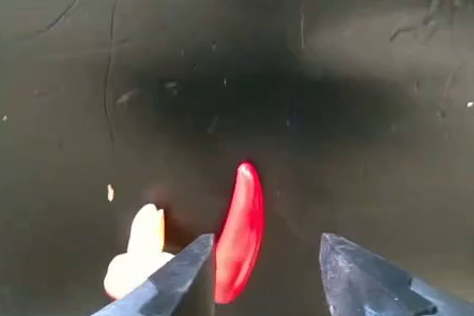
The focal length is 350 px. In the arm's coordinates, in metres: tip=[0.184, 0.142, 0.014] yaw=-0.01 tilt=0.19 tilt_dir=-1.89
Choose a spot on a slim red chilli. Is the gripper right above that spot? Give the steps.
Slim red chilli: at (241, 231)
Where the gripper would land: (274, 199)
Gap right in the picture: about -0.012 m
Gap up in the picture: about -0.009 m
Picture right, in the arm's axes = (cos(yaw), sin(yaw)) = (cos(-0.01), sin(-0.01)) = (1.000, -0.010)
Picture up, in the arm's axes = (-sin(yaw), cos(yaw)) = (0.010, 1.000)
Move = gap right * picture right + gap up * picture up = -0.012 * (1.000, -0.010) + (-0.009) * (0.010, 1.000) = (-0.012, -0.009) m
Goal = tip + move = (0.184, 0.142) + (-0.012, -0.009) = (0.172, 0.133) m
Length of the move = sqrt((-0.012)^2 + (-0.009)^2) = 0.015 m
Lined up (within 0.02 m)? 0.015 < 0.02, so yes
